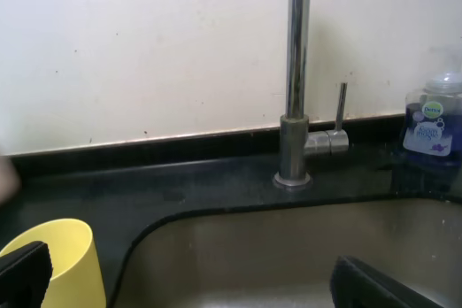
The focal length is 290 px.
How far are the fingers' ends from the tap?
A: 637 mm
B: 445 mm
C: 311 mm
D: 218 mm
C

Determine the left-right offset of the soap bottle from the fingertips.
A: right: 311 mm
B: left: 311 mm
A

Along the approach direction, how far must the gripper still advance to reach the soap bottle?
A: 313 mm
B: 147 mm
A

